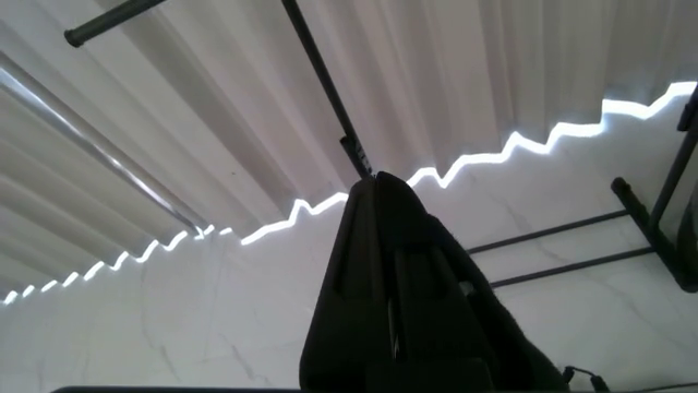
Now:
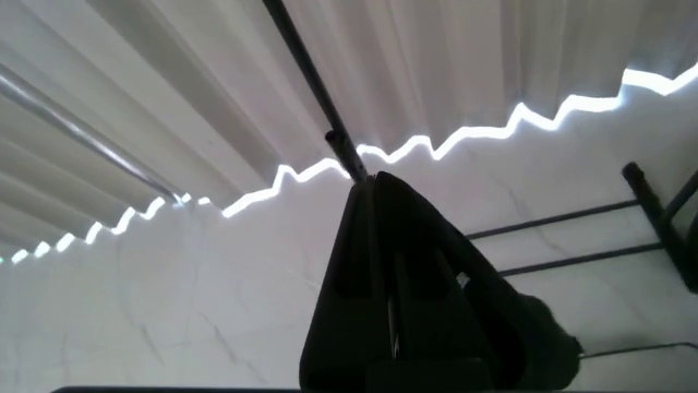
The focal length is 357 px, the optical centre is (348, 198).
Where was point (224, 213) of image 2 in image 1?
[242, 242]
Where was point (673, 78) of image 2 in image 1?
[648, 104]
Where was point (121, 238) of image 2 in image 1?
[145, 266]
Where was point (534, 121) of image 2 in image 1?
[528, 147]
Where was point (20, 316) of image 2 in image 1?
[45, 343]
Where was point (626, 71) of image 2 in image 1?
[605, 100]
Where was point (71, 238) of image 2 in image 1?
[99, 267]
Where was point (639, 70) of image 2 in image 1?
[617, 99]
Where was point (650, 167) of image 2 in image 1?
[635, 181]
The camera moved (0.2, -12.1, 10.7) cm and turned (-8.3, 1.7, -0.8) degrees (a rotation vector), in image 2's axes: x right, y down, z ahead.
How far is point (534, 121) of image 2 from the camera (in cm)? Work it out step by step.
In image 1: (528, 147)
Lens distortion: small
Without the rotation = (528, 147) rotated by (8.3, -1.7, 0.8) degrees = (521, 96)
Disparity in y = 96 − 121 = -25 px
Pixels from centre = 96 − 198 = -102 px
Depth = (focal length × move down − pixels from centre × move ahead) ÷ disparity = (357 × (-12.1) − (-102) × 10.7) ÷ (-25) = (-4319.7 − (-1091.4)) ÷ (-25) = -3228.3 ÷ (-25) = 129.1 cm
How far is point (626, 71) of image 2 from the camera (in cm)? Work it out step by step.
In image 1: (605, 100)
Lens distortion: small
Without the rotation = (605, 100) rotated by (8.3, -1.7, 0.8) degrees = (604, 48)
Disparity in y = 48 − 71 = -23 px
Pixels from centre = 48 − 198 = -150 px
Depth = (focal length × move down − pixels from centre × move ahead) ÷ disparity = (357 × (-12.1) − (-150) × 10.7) ÷ (-23) = (-4319.7 − (-1605)) ÷ (-23) = -2714.7 ÷ (-23) = 118.0 cm
